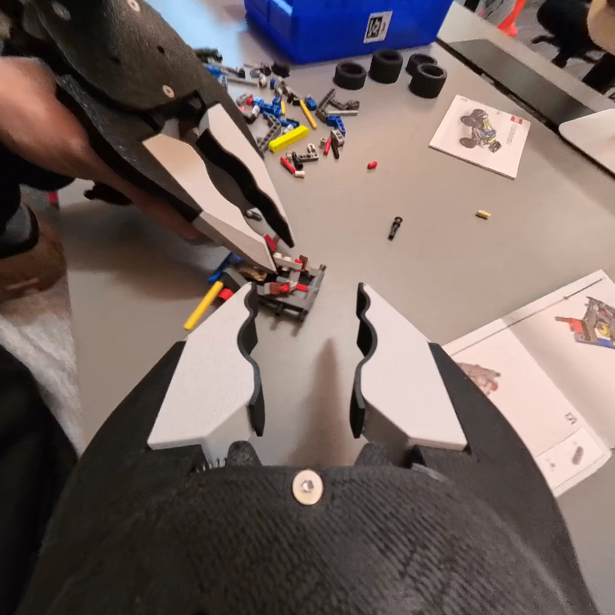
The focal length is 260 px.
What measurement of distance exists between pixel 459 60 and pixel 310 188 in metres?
0.434

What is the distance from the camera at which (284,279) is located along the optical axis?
191 millimetres

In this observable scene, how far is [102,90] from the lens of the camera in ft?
0.383

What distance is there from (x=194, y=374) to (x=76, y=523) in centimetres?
3.7

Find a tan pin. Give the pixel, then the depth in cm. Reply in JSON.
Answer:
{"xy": [482, 214], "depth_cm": 26.0}

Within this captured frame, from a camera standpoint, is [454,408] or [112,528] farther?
[454,408]

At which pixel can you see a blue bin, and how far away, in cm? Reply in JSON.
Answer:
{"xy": [332, 26], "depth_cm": 34.6}

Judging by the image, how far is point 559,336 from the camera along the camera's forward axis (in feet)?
0.625

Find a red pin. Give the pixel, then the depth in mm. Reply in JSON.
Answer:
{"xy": [372, 164], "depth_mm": 278}

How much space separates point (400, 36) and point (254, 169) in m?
0.437

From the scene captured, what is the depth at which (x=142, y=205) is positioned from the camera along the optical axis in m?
0.162

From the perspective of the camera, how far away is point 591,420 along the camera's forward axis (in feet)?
0.587

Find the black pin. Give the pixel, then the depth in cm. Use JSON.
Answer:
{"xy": [394, 228], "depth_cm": 23.9}

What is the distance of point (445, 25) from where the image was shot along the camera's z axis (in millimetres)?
482

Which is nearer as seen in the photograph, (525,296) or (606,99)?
(525,296)

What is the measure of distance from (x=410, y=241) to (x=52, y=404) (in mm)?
325

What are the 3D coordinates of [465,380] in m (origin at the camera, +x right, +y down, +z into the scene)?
(0.047, 0.022, 0.077)

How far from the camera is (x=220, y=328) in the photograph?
3.81 inches

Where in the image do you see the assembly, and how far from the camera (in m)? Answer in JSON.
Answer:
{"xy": [299, 289], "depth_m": 0.191}

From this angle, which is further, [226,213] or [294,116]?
[294,116]

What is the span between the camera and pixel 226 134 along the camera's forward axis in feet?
0.550

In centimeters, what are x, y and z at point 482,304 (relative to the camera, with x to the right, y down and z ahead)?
(14.7, -0.3, 21.6)
